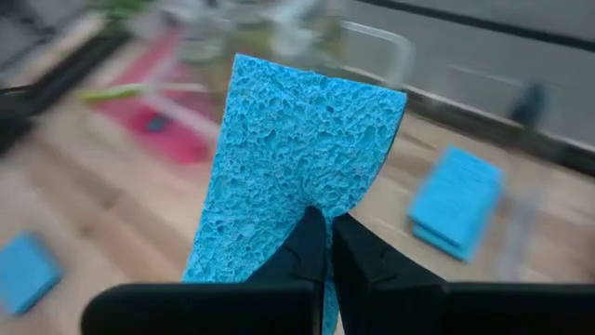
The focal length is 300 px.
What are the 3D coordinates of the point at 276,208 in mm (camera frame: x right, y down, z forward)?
(-7, 14, 109)

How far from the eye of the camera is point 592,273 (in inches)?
12.46

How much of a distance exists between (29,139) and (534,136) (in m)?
0.80

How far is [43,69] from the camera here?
62.4 cm

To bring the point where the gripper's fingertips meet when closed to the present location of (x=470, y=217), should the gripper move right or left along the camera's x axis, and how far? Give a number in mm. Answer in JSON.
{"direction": "right", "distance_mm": 183}

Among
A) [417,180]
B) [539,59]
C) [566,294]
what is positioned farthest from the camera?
[539,59]

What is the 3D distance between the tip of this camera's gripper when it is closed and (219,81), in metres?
0.23

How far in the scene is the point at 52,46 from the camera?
671 millimetres

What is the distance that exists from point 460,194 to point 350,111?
0.30 meters

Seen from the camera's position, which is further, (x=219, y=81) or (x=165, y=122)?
(x=165, y=122)

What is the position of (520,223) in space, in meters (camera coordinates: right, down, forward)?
(0.264, 0.063, 0.351)

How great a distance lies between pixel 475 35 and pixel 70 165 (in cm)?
171.9

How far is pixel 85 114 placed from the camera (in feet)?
1.78

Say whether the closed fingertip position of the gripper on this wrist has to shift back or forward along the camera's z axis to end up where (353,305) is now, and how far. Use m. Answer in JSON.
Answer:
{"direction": "back", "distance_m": 0.038}

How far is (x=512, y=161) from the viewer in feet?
1.27

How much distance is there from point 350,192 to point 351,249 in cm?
3.1

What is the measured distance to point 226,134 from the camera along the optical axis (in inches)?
4.38

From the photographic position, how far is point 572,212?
1.140ft

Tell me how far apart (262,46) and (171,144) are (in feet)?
0.86

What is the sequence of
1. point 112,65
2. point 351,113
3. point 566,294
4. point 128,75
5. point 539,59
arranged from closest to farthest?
point 566,294
point 351,113
point 128,75
point 112,65
point 539,59

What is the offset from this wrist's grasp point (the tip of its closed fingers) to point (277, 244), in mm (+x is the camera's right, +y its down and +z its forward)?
(-18, 8, 1)

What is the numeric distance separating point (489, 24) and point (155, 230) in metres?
1.77

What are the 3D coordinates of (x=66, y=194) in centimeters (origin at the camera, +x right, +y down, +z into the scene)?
(-35.7, 3.6, 45.9)

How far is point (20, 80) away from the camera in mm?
623

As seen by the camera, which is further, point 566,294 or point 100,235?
point 100,235

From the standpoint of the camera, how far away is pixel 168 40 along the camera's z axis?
1.723 feet

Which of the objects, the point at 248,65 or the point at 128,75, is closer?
the point at 248,65
